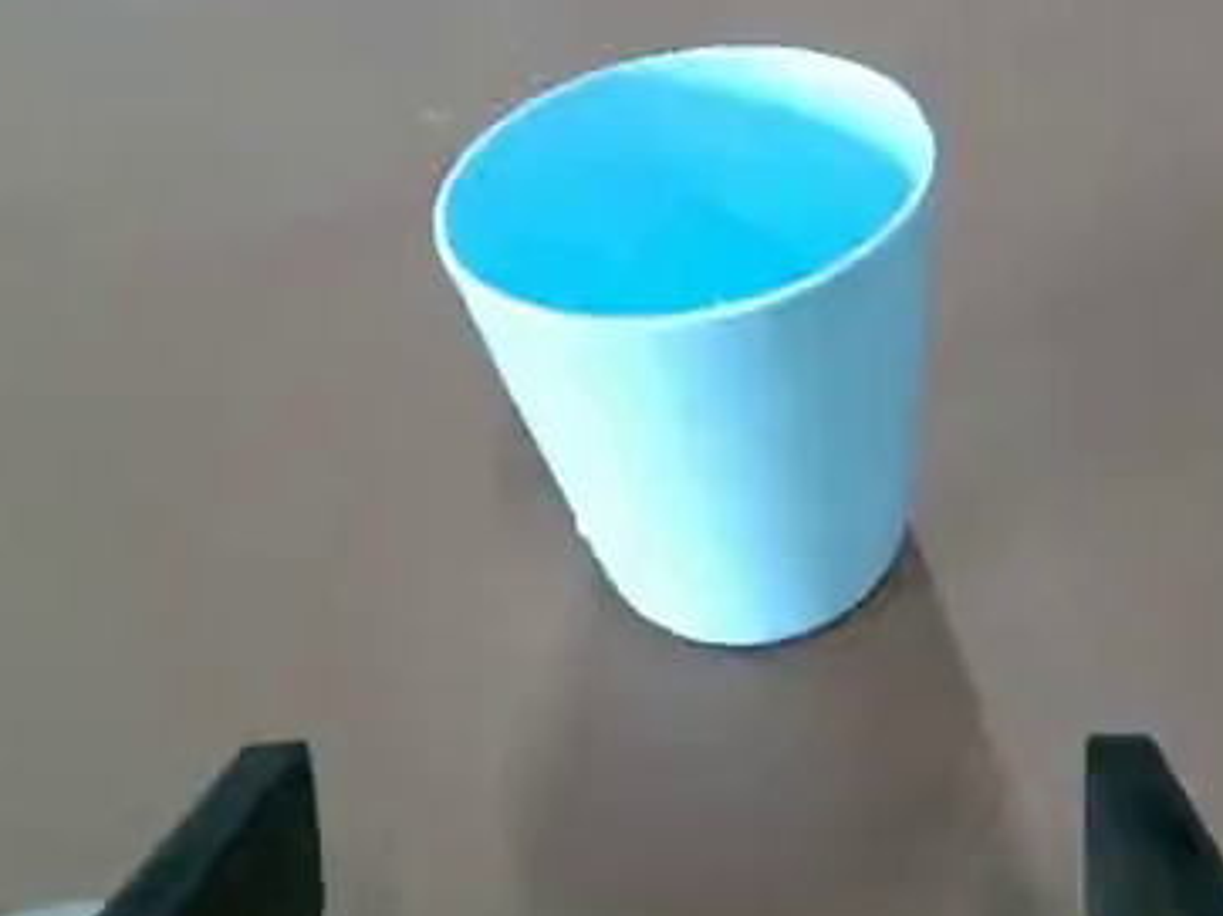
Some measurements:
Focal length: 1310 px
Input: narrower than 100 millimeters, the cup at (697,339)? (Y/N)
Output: Y.
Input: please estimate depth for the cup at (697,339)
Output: ~6.9 inches.
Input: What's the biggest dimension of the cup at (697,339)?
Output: ~4.0 inches.
